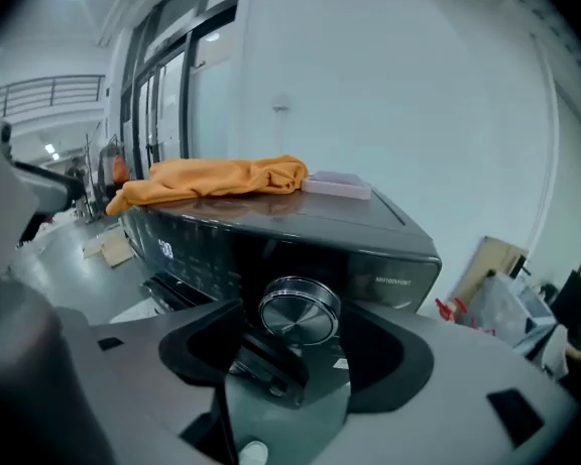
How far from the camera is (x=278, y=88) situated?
0.666 meters

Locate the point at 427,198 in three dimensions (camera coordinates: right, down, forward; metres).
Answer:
(0.731, -0.176, 0.645)

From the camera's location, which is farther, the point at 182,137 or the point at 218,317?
the point at 182,137

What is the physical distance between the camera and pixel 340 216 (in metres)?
0.153

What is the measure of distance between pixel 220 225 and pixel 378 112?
35.09 inches

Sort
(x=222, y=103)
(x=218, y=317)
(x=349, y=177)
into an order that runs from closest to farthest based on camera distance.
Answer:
(x=218, y=317), (x=349, y=177), (x=222, y=103)

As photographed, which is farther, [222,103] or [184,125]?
[184,125]

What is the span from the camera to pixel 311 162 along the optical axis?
2.611 feet

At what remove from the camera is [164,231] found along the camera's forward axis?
0.154 m

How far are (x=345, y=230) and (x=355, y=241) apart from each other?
0.019 meters

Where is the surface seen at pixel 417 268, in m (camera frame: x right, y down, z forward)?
(0.090, 0.027, 0.090)

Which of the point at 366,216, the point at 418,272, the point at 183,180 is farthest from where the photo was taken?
the point at 183,180

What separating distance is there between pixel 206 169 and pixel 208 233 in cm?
11.4

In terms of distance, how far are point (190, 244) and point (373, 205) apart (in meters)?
0.239

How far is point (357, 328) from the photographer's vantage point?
0.245ft

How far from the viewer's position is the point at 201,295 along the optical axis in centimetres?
17.5

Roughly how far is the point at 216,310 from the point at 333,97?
0.951 meters

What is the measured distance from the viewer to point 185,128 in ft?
4.289

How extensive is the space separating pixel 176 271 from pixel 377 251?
0.743ft

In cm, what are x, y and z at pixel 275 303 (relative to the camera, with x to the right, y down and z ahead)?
(-1.1, 5.3, 10.8)

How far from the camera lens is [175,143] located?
145.4cm

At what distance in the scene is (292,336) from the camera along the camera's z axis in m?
0.120
